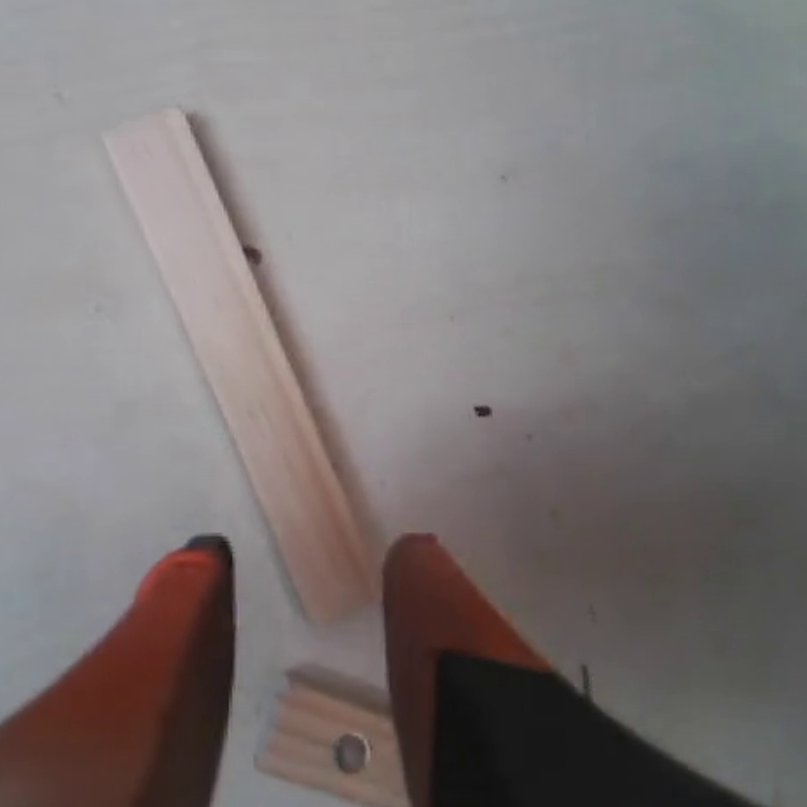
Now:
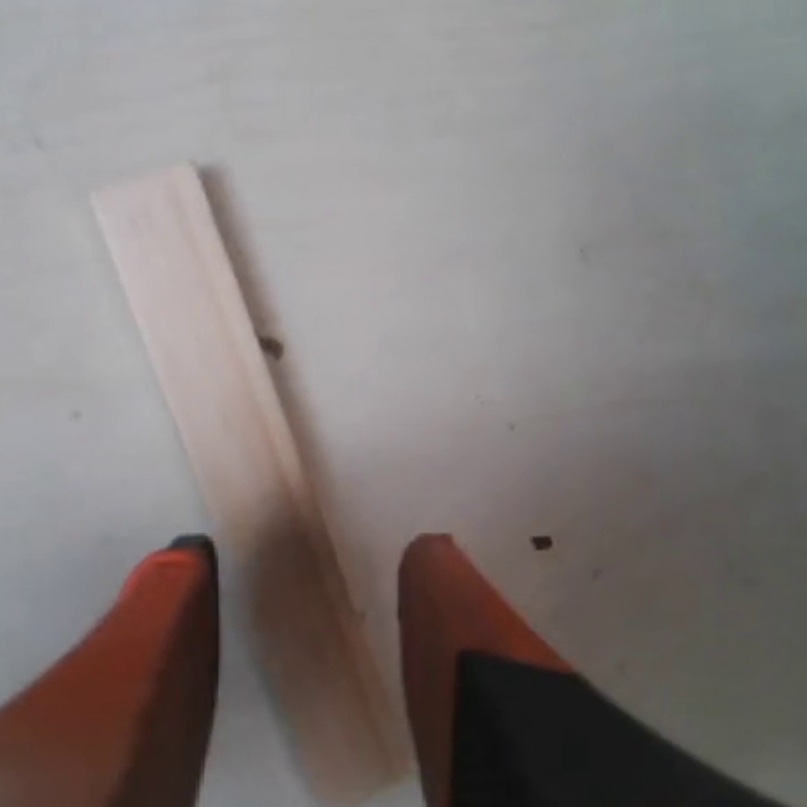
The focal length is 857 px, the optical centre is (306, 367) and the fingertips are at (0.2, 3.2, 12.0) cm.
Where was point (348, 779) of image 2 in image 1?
[331, 597]
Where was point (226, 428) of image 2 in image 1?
[220, 320]
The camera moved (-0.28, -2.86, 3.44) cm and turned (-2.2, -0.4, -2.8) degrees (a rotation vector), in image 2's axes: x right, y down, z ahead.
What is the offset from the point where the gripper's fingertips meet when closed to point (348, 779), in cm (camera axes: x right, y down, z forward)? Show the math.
Match in image 1: (331, 597)
Lens distortion: small
With the camera's turn undone = (331, 597) rotated by (2.2, 0.4, 2.8) degrees = (326, 563)
Disparity in y = 563 − 779 = -216 px
Pixels from centre = 563 − 367 = 196 px
Depth = (focal length × move down − pixels from centre × move ahead) / disparity = (857 × (-2.86) − 196 × 3.44) / (-216) = (-2451.02 − 674.24) / (-216) = -3125.26 / (-216) = 14.5 cm
Right of the camera = (x − centre x) × depth / focal length = (348 − 306) × 14.5 / 857 = 0.7 cm
Down from the camera = (y − centre y) × depth / focal length = (779 − 367) × 14.5 / 857 = 7.0 cm
From the fingertips = (right, down, depth) − fingertips = (0.7, 7.0, 14.5) − (0.2, 3.2, 12.0) = (0.5, 3.8, 2.5) cm
Would closing now pinch that exact spot? no
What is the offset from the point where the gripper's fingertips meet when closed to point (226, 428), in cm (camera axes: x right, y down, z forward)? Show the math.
Match in image 1: (220, 320)
Lens distortion: small
With the camera's turn undone = (220, 320) rotated by (2.2, 0.4, 2.8) degrees = (229, 283)
Disparity in y = 283 − 428 = -145 px
Pixels from centre = 283 − 367 = -84 px
Depth = (focal length × move down − pixels from centre × move ahead) / disparity = (857 × (-2.86) − (-84) × 3.44) / (-145) = (-2451.02 − (-288.96)) / (-145) = -2162.06 / (-145) = 14.9 cm
Right of the camera = (x − centre x) × depth / focal length = (226 − 306) × 14.9 / 857 = -1.4 cm
Down from the camera = (y − centre y) × depth / focal length = (428 − 367) × 14.9 / 857 = 1.1 cm
From the fingertips = (right, down, depth) − fingertips = (-1.4, 1.1, 14.9) − (0.2, 3.2, 12.0) = (-1.6, -2.1, 2.9) cm
Would closing now pinch that exact spot? no
